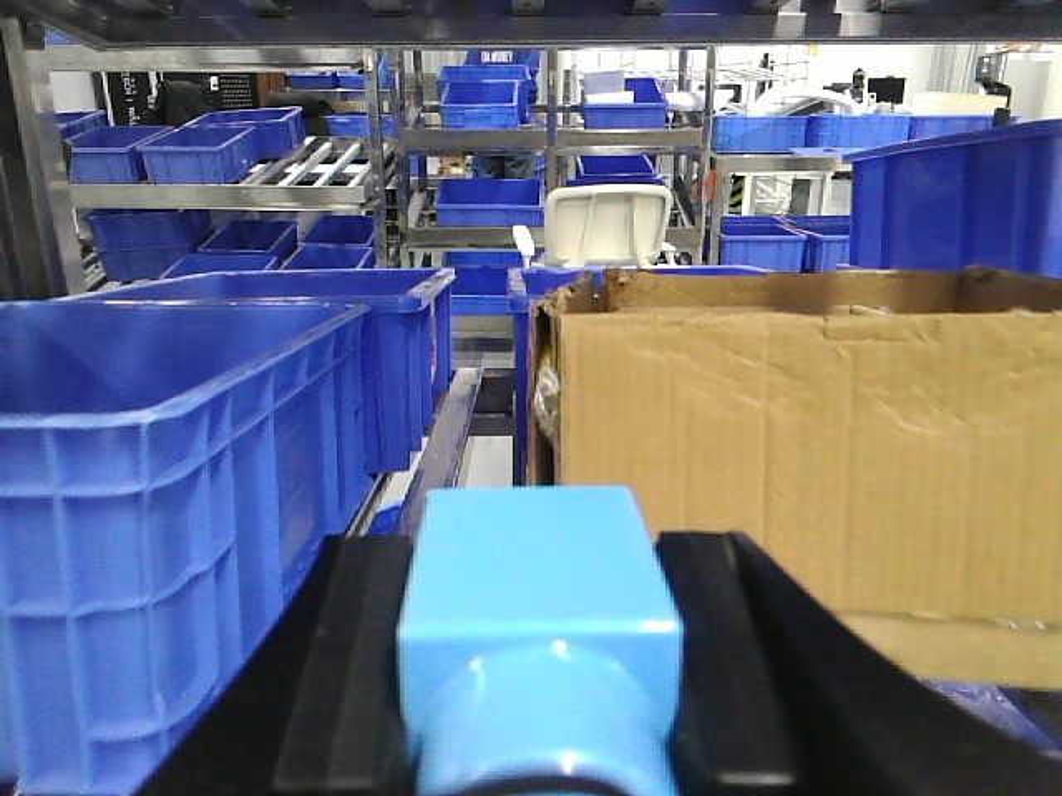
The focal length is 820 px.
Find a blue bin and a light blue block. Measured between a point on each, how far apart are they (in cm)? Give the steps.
Blue bin: pixel (166, 480), depth: about 33.0 cm
Light blue block: pixel (540, 604), depth: about 9.2 cm
Difference in the image plane: about 14.6 cm
Depth difference = 33.0 - 9.2 = 23.8 cm
Total distance = sqrt(difference in the image plane^2 + depth difference^2) = sqrt(14.6^2 + 23.8^2) = 27.9 cm
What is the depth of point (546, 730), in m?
0.08
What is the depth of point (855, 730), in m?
0.07
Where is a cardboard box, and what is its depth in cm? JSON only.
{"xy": [798, 450], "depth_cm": 42.3}
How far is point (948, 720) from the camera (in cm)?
7.4
